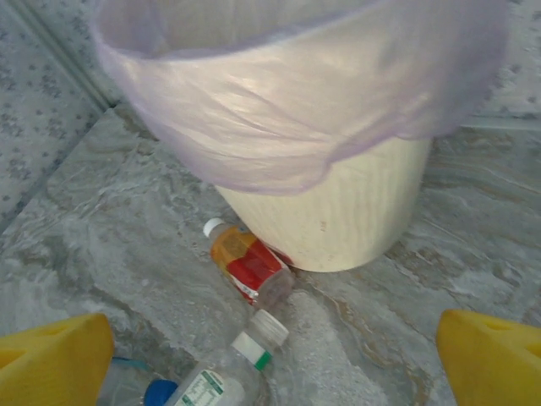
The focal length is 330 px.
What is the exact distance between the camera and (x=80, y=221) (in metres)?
0.563

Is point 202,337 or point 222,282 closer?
point 202,337

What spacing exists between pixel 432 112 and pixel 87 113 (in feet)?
2.620

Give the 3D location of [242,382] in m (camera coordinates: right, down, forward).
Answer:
(-0.028, 0.170, 0.310)

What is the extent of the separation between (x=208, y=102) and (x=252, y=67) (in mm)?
33

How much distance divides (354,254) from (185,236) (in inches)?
9.90

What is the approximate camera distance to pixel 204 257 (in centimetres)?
45.3

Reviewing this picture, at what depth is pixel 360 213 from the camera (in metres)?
0.283

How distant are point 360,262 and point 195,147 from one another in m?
0.248

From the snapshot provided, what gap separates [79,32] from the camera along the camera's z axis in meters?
0.638

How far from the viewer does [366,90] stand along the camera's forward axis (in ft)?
0.540

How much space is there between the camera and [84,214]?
1.869 feet

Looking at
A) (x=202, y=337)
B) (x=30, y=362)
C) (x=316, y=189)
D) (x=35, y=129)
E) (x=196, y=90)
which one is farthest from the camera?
(x=35, y=129)

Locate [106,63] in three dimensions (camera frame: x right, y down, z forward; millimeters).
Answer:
(-101, -85, 199)

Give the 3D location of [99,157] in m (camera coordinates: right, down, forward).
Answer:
(-0.344, -0.091, 0.655)

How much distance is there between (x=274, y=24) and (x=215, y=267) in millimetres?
309

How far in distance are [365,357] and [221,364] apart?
0.144 meters

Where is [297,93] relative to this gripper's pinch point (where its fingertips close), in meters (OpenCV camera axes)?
(0.011, -0.089, 0.069)

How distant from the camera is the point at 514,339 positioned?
7.1 centimetres

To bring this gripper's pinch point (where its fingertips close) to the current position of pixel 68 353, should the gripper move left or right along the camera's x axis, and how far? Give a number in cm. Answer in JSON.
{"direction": "left", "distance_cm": 4.8}

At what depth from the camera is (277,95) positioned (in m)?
0.163

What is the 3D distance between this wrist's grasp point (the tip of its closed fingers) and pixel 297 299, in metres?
0.303

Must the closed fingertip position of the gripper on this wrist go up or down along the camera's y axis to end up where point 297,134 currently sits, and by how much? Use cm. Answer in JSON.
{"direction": "up", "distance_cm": 7.3}

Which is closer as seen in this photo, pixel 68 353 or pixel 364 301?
pixel 68 353

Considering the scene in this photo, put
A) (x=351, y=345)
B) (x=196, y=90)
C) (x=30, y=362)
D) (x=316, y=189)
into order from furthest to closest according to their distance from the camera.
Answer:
(x=351, y=345) → (x=316, y=189) → (x=196, y=90) → (x=30, y=362)

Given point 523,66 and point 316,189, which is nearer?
point 316,189

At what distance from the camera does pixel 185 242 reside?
1.563ft
